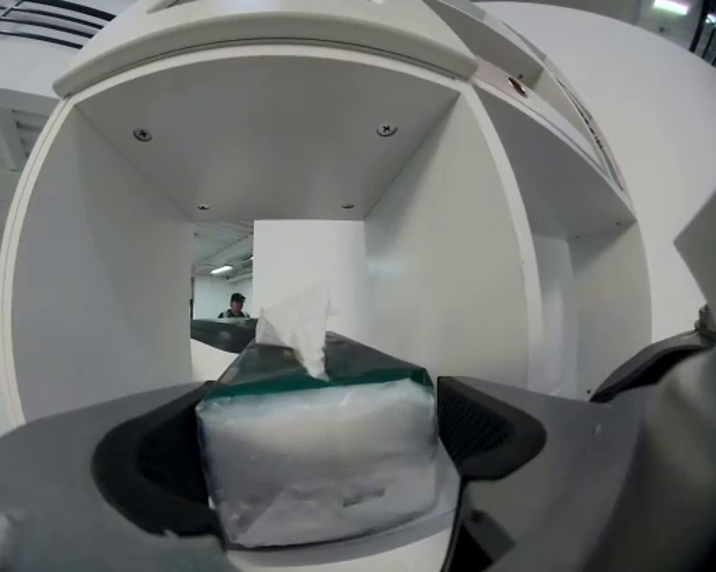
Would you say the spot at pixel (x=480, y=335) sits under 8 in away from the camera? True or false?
True

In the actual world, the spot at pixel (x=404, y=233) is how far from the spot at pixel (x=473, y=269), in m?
0.086 m

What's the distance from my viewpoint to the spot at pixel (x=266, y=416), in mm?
66 mm

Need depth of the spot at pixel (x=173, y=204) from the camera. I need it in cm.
17.7 cm

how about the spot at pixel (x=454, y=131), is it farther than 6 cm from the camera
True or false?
True

